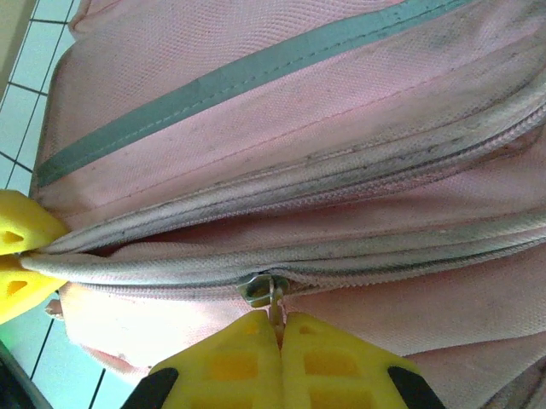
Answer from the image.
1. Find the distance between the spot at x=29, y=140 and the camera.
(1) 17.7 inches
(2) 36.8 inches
(1) 17.7 inches
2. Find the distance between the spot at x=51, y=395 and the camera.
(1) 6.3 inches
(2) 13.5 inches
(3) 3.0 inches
(2) 13.5 inches
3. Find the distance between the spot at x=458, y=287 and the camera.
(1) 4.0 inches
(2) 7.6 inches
(1) 4.0 inches
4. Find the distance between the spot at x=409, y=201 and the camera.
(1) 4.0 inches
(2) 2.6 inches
(1) 4.0 inches
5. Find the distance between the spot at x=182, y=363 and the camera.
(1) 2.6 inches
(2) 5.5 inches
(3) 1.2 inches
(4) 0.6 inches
(1) 2.6 inches
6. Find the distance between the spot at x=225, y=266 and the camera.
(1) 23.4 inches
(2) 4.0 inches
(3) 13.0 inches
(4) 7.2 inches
(2) 4.0 inches
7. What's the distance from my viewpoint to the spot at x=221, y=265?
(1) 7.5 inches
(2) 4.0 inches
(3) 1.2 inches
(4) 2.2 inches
(2) 4.0 inches
